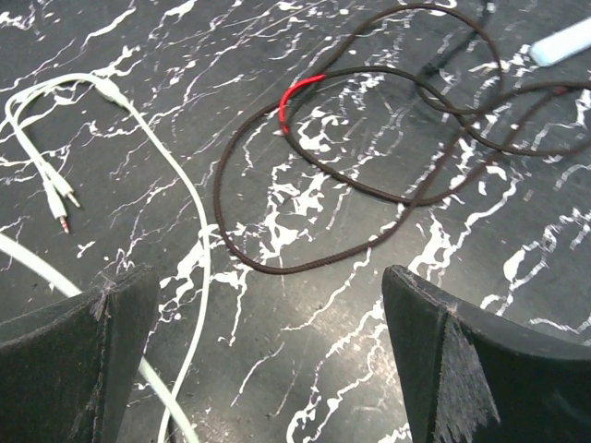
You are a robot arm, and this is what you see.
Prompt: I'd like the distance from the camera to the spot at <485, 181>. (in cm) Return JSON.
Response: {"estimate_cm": 32.3}

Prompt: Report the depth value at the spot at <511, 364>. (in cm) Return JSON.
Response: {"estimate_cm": 6.6}

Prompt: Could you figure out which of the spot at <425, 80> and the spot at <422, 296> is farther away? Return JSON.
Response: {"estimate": "spot at <425, 80>"}

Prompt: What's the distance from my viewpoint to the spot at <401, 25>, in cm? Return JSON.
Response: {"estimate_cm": 37.7}

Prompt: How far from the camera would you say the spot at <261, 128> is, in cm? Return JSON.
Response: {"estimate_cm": 33.8}

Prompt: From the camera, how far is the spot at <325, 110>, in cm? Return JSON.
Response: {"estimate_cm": 34.5}

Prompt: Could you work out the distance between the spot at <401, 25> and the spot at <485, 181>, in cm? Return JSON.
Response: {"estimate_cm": 17.0}

